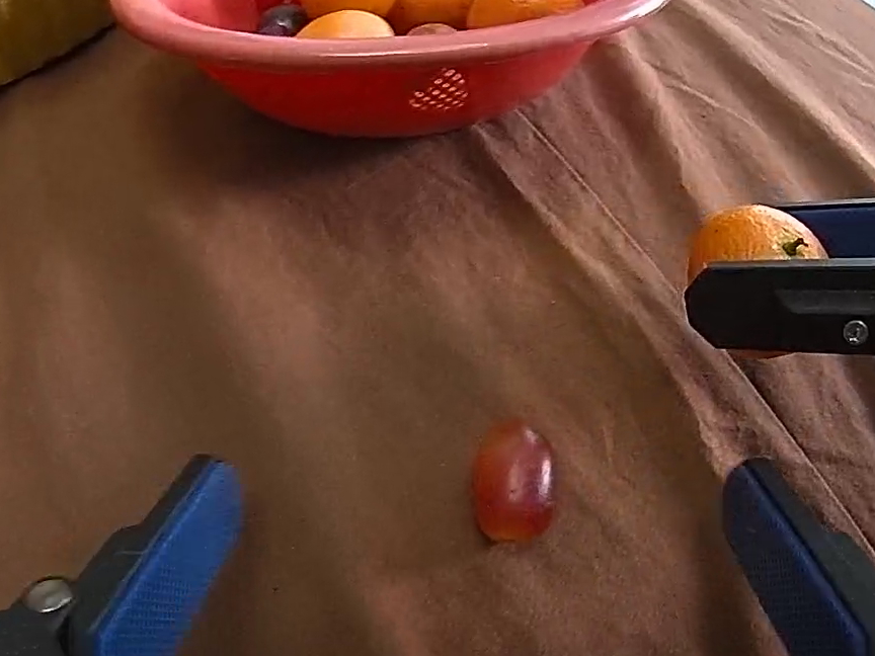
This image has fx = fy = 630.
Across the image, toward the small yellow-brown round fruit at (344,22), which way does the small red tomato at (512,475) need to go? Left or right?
left
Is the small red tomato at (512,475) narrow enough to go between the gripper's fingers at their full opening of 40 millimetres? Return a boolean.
True
